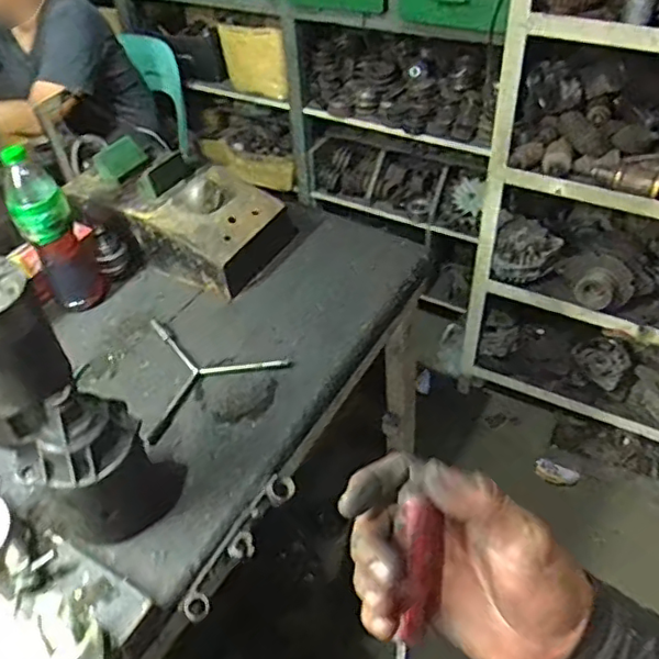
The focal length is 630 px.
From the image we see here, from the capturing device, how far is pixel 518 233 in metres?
1.565

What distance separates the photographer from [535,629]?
0.316 metres

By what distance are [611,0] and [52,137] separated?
1.078 metres

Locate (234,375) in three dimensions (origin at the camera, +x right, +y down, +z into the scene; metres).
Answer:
(-0.139, 0.067, 0.925)

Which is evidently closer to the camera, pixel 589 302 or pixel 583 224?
pixel 589 302

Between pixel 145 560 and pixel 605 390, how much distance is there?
1404mm

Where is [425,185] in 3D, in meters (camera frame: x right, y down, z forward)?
(0.301, -0.453, 1.983)

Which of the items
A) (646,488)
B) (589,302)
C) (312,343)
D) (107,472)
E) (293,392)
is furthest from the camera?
(646,488)

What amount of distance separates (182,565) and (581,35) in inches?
45.03

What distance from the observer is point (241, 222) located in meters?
1.047

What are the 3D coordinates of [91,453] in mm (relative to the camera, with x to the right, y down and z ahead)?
(-243, 126, 647)

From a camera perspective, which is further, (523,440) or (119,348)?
(523,440)

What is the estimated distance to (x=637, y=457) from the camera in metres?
1.787

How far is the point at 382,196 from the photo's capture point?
6.779 feet

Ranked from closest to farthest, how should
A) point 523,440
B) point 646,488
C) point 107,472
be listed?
point 107,472, point 646,488, point 523,440

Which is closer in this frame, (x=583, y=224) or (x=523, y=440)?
(x=583, y=224)

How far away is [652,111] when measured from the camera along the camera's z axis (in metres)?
1.389

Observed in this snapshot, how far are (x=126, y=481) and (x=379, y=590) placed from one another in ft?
1.606

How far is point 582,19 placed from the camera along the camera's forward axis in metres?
1.169

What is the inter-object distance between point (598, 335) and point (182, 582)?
1.431 meters

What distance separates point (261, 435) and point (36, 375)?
331 millimetres

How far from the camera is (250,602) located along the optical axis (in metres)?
1.321

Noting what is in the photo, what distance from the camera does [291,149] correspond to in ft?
6.842
